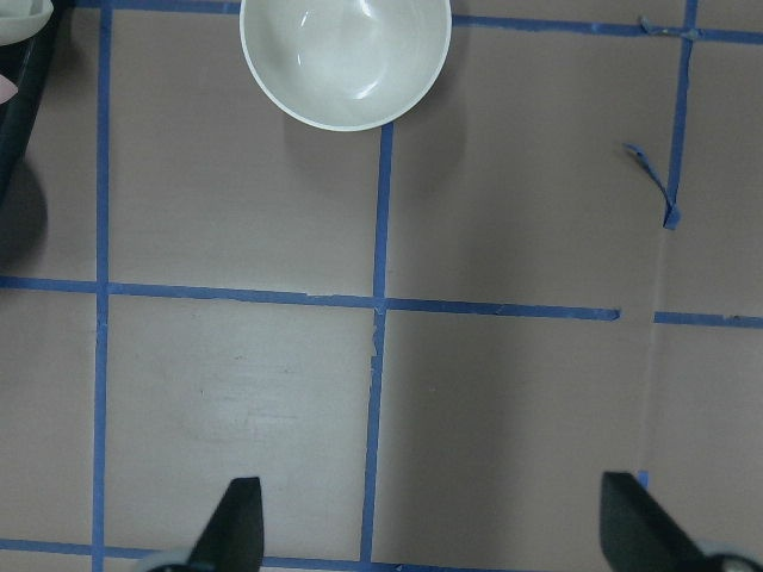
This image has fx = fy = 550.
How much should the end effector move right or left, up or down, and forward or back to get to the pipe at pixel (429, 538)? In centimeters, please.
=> I can't spot any pipe.
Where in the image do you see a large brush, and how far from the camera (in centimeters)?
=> This photo doesn't show any large brush.
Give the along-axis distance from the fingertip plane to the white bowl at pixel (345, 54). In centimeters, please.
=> Along where the gripper points, the separation between its tips and the white bowl at pixel (345, 54) is 31.8 centimetres.
